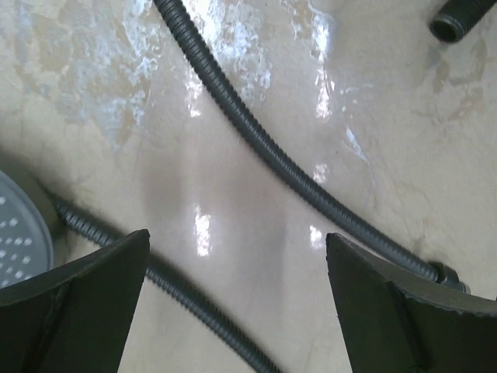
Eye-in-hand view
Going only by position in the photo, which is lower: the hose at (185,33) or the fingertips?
the fingertips

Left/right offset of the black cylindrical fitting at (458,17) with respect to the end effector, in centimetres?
11.8 cm right

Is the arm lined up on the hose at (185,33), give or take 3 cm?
no

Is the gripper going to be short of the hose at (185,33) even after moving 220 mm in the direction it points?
no

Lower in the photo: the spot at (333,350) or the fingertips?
the spot at (333,350)

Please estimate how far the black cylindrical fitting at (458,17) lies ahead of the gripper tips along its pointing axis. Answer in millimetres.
roughly 93 mm

